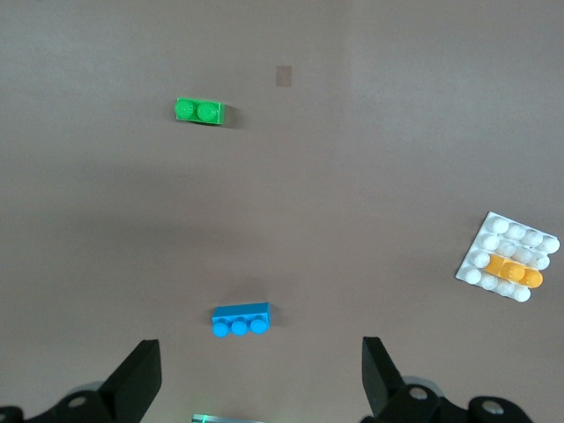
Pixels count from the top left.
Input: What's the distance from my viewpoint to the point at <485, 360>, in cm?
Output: about 63 centimetres
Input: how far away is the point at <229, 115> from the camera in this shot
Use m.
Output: about 0.53 metres
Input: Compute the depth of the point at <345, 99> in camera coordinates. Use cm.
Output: about 53 centimetres
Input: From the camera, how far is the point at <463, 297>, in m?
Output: about 0.60 metres
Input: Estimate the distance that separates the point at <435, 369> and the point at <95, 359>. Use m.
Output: about 0.64 metres
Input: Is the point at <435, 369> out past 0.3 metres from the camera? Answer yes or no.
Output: yes
